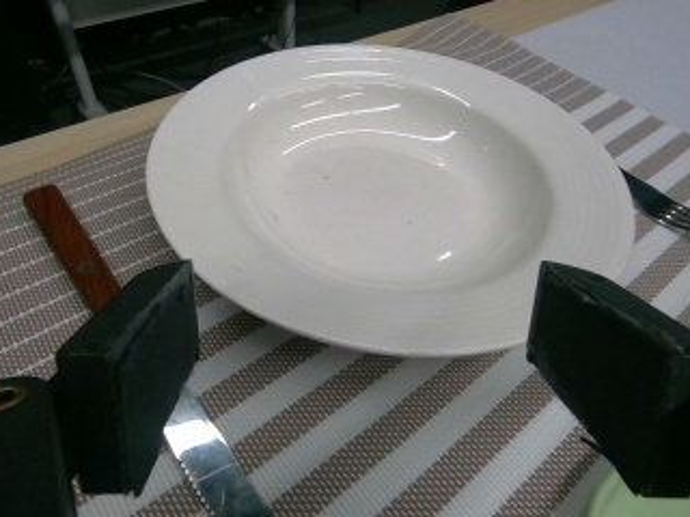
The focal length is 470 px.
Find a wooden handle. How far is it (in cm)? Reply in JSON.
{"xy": [74, 248], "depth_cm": 19.6}
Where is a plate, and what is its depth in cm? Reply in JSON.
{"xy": [371, 182], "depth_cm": 23.7}
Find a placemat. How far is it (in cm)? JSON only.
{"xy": [365, 434], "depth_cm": 16.0}
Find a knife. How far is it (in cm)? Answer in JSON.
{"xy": [221, 481], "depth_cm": 14.6}
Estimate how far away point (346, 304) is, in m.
0.160
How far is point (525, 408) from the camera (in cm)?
16.9
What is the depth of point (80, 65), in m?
1.261
